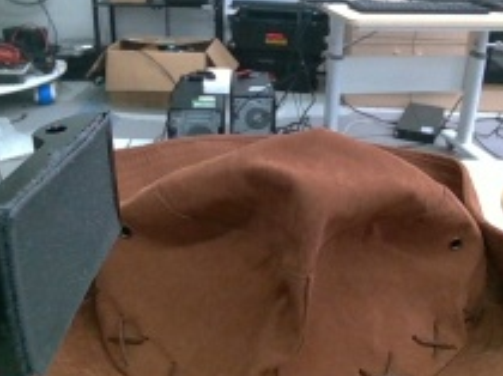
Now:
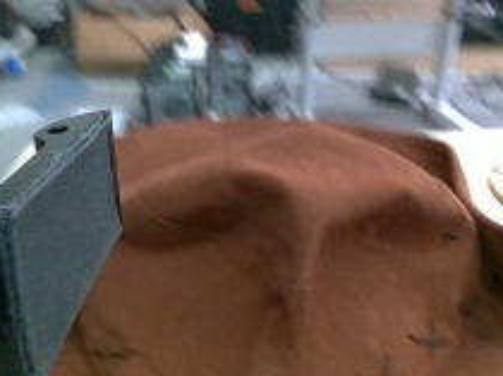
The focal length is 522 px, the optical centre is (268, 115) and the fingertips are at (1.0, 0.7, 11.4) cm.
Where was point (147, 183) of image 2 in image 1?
[164, 178]
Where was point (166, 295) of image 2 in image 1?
[179, 286]
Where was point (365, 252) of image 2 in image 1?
[371, 253]
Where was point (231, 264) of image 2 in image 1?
[241, 258]
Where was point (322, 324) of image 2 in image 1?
[327, 319]
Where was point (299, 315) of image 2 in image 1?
[304, 303]
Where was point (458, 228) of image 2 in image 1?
[463, 234]
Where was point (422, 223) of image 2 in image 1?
[428, 227]
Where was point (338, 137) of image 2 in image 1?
[347, 141]
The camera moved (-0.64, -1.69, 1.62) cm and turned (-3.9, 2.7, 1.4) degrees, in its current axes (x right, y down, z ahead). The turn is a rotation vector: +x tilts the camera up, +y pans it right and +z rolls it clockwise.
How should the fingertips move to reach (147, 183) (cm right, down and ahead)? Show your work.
Match in image 1: (164, 178)
Lens distortion: small
With the camera's turn undone = (164, 178) rotated by (3.9, -2.7, -1.4) degrees = (140, 145)
Shift in y = 145 − 183 = -38 px
Pixels from centre = 145 − 115 = 30 px
Depth = (focal length × move down − pixels from centre × move ahead) / shift = (522 × (-1.69) − 30 × 1.62) / (-38) = (-882.18 − 48.6) / (-38) = -930.78 / (-38) = 24.5 cm
Right of the camera = (x − centre x) × depth / focal length = (147 − 268) × 24.5 / 522 = -5.7 cm
Down from the camera = (y − centre y) × depth / focal length = (183 − 115) × 24.5 / 522 = 3.2 cm
From the fingertips = (right, down, depth) − fingertips = (-5.7, 3.2, 24.5) − (1.0, 0.7, 11.4) = (-6.7, 2.5, 13.1) cm
Between the fingers? no
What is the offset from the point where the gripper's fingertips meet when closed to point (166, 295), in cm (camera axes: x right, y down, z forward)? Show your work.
Match in image 1: (179, 286)
Lens distortion: small
With the camera's turn undone = (179, 286) rotated by (3.9, -2.7, -1.4) degrees = (159, 251)
Shift in y = 251 − 295 = -44 px
Pixels from centre = 251 − 115 = 136 px
Depth = (focal length × move down − pixels from centre × move ahead) / shift = (522 × (-1.69) − 136 × 1.62) / (-44) = (-882.18 − 220.32) / (-44) = -1102.5 / (-44) = 25.1 cm
Right of the camera = (x − centre x) × depth / focal length = (166 − 268) × 25.1 / 522 = -4.9 cm
Down from the camera = (y − centre y) × depth / focal length = (295 − 115) × 25.1 / 522 = 8.7 cm
From the fingertips = (right, down, depth) − fingertips = (-4.9, 8.7, 25.1) − (1.0, 0.7, 11.4) = (-5.9, 8.0, 13.7) cm
Between the fingers? no
